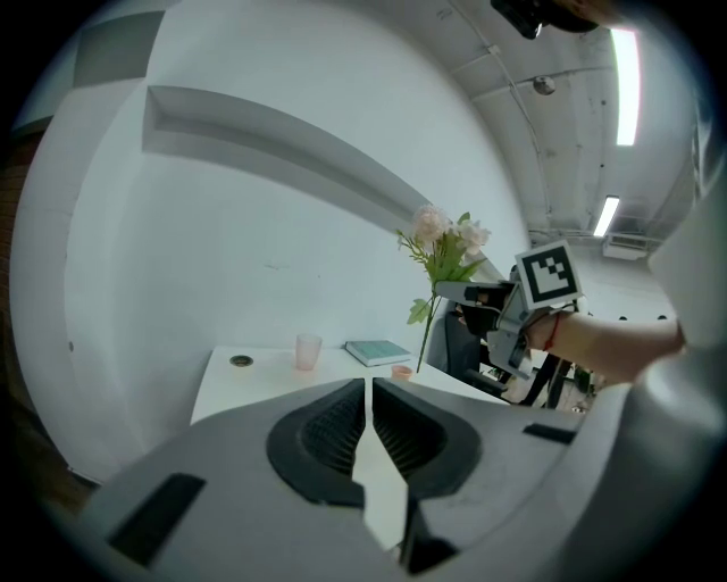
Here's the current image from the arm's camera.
Find which of the point at [266, 247] and the point at [348, 339] lies farther from the camera.

The point at [348, 339]

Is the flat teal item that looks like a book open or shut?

It is lying shut on the table.

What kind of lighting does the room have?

Bright white strip lights on the ceiling

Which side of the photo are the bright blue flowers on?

The flowers are pale pink rather than bright blue, and they are right of centre.

What's the straight distance from the point at [286, 148] over to the vase at [401, 372]?

80.3 centimeters

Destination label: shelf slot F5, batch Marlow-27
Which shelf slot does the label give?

Slot F5

Distance of the vase at [401, 372] from the lens?

32.9 centimeters

